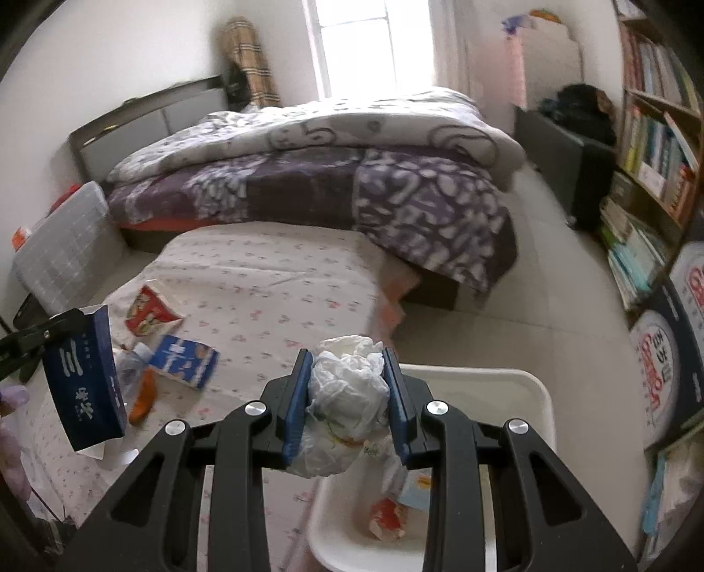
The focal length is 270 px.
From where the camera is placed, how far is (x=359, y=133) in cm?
53.4

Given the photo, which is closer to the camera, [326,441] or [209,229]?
[326,441]

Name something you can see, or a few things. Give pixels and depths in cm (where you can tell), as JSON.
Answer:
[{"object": "clear bottle", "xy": [132, 365]}, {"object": "grey checked cushion", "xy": [62, 247]}, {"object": "crumpled white paper wad", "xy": [348, 396], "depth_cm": 8.9}, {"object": "white bin", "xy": [519, 387], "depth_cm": 24.3}]

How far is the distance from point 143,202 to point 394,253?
98.6 centimetres

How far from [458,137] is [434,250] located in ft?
0.824

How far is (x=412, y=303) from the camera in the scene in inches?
26.80

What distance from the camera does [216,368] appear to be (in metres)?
0.302

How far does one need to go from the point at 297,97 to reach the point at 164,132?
140.3cm

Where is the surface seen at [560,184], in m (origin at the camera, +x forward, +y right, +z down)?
(0.879, 0.979, -0.492)

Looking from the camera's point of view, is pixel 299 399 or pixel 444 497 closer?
pixel 444 497

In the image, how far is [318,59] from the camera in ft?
6.075

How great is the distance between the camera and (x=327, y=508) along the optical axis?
0.605 feet

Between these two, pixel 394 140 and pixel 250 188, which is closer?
pixel 394 140

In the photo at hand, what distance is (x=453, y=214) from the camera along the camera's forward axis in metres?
0.419

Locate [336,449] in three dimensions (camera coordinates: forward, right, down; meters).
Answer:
(0.086, -0.003, 0.057)

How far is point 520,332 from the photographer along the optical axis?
56.5cm

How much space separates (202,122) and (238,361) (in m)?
2.095

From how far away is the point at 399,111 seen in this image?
0.500 m
